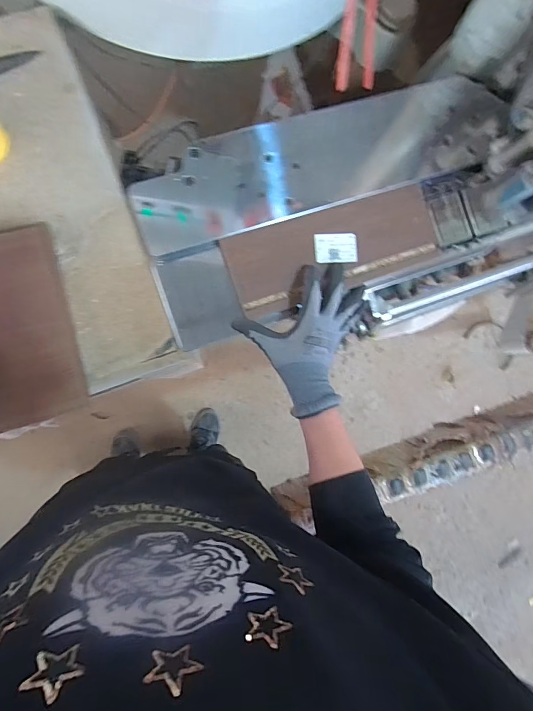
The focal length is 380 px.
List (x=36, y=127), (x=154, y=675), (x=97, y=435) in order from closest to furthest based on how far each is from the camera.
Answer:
(x=154, y=675)
(x=36, y=127)
(x=97, y=435)

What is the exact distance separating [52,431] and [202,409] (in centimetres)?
53.1

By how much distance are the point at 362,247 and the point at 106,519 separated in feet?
1.547

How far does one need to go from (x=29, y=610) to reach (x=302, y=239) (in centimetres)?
48.6

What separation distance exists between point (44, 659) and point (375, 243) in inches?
21.98

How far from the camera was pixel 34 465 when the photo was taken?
1361 mm

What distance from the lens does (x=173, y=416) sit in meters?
1.461

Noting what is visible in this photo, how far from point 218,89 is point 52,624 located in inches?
69.30

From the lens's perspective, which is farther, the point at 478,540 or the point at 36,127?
the point at 478,540

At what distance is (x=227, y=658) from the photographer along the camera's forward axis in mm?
208

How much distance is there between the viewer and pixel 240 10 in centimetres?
49.3

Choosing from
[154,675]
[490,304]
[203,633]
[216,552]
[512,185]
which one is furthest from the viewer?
[490,304]

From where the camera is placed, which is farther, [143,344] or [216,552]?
[143,344]

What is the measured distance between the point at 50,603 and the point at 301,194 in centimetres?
80.8

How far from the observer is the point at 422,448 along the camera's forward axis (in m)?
0.608

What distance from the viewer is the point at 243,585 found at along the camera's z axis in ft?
0.853

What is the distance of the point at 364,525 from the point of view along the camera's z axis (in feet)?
1.485

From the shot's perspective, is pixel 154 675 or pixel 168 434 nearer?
pixel 154 675

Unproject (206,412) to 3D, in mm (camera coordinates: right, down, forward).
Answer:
(-227, 216, 1446)

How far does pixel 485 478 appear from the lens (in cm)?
170.4

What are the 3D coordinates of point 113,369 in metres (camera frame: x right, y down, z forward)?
(-0.211, 0.020, 0.527)

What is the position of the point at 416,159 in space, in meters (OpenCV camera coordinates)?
(0.309, -0.405, 0.790)

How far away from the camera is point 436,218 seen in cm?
59.3
